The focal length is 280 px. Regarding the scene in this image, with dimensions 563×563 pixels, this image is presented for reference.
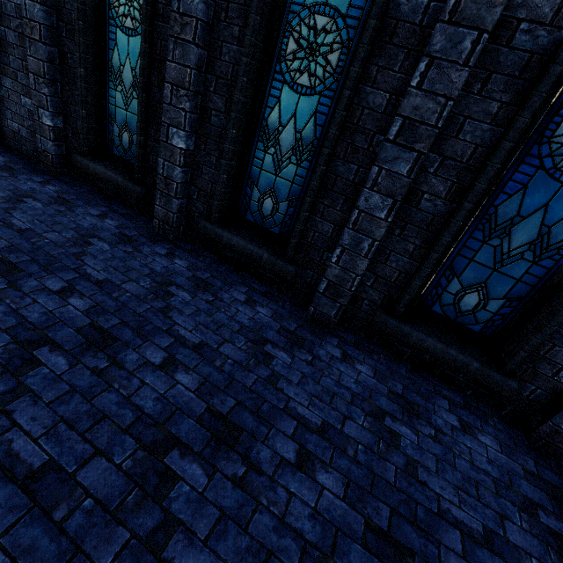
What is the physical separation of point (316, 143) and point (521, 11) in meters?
2.10

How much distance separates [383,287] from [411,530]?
95.4 inches

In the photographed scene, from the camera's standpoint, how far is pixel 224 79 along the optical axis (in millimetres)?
3668

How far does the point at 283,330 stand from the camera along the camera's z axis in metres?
3.68

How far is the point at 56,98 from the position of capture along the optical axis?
4.93 meters

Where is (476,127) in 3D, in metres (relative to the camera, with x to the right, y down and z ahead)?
(1.91, -1.52, 2.77)

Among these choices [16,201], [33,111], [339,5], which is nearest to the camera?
[339,5]

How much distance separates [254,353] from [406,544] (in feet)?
6.57

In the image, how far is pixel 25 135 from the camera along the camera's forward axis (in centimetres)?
552

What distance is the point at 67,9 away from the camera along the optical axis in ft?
14.2

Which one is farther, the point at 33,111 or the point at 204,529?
the point at 33,111

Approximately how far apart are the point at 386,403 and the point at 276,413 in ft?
4.40

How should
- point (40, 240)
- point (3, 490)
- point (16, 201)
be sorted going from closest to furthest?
point (3, 490)
point (40, 240)
point (16, 201)

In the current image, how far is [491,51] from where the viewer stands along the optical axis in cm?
254

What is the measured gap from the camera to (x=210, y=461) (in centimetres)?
213

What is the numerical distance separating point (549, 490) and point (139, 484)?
386 cm

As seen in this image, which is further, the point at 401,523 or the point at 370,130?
the point at 370,130

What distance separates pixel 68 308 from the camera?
9.55 feet

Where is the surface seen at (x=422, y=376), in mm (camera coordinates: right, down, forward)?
(1882, 1272, 3752)

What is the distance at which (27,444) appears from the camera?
6.15ft

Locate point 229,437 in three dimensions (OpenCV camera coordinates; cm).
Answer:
(-43, 128, 232)

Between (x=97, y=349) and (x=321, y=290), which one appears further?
(x=321, y=290)

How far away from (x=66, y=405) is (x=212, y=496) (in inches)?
50.9
